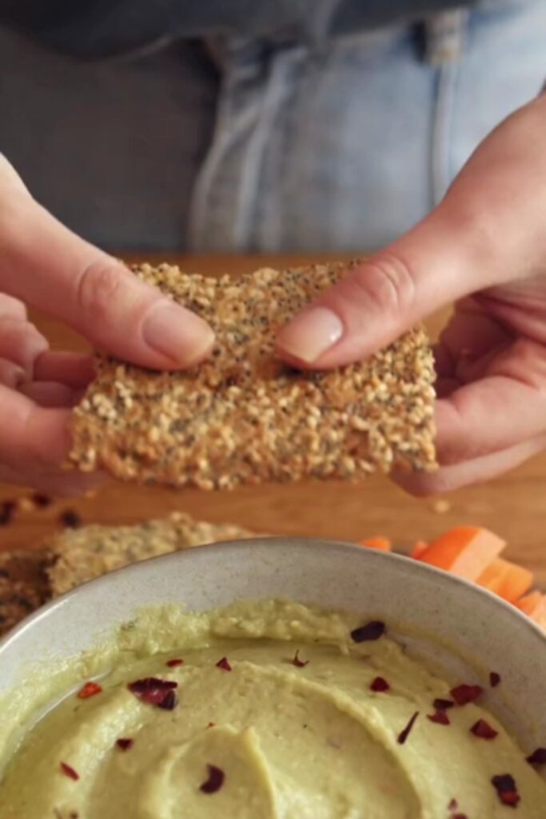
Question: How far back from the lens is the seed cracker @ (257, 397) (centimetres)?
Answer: 37.8 centimetres

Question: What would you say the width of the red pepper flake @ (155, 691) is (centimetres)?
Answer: 0.6 centimetres

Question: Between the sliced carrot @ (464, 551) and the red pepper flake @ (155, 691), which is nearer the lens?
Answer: The red pepper flake

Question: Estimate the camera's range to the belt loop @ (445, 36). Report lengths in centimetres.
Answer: 55.8 centimetres

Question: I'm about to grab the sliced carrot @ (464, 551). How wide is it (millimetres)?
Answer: 14 millimetres

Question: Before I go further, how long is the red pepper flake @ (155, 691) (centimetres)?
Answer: 1.1 centimetres

